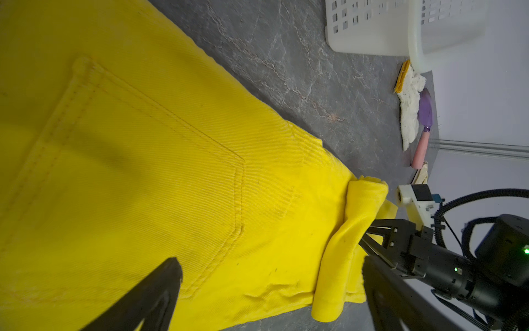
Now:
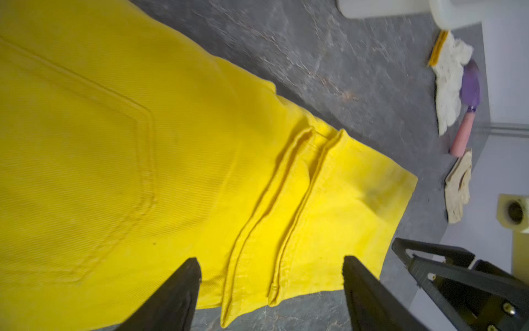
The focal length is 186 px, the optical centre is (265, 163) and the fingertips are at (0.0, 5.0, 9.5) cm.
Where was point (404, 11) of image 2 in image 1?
[385, 53]
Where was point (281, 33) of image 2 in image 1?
[280, 62]
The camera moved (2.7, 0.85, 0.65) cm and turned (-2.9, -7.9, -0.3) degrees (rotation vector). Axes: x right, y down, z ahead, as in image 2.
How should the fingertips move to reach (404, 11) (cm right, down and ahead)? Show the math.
Match in image 1: (385, 53)
Lens distortion: small
Without the rotation = (385, 53) rotated by (2.9, 7.9, 0.3) degrees = (431, 27)
Disparity in x = 431 - 404 = 27 px
Pixels from centre = 431 - 265 = 166 px
Depth = (focal length · move right - pixels from centre · move ahead) / disparity = (186 · 2.7 - 166 · 0.65) / 27 = (502.2 - 107.9) / 27 = 394.3 / 27 = 14.6 cm
Right of the camera ≈ 11.0 cm
Down from the camera ≈ -11.2 cm
From the fingertips = (right, down, depth) - fingertips = (11.0, -11.2, 14.6) - (0.0, 5.0, 9.5) = (11.0, -16.2, 5.1) cm
Is that point where the fingertips would close? no
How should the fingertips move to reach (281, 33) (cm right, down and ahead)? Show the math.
Match in image 1: (280, 62)
Lens distortion: small
Without the rotation = (280, 62) rotated by (2.9, 7.9, 0.3) degrees = (308, 47)
Disparity in x = 308 - 281 = 27 px
Pixels from centre = 308 - 265 = 43 px
Depth = (focal length · move right - pixels from centre · move ahead) / disparity = (186 · 2.7 - 43 · 0.65) / 27 = (502.2 - 27.95) / 27 = 474.25 / 27 = 17.6 cm
Right of the camera ≈ 1.5 cm
Down from the camera ≈ -11.5 cm
From the fingertips = (right, down, depth) - fingertips = (1.5, -11.5, 17.6) - (0.0, 5.0, 9.5) = (1.5, -16.5, 8.1) cm
Is that point where the fingertips would close? no
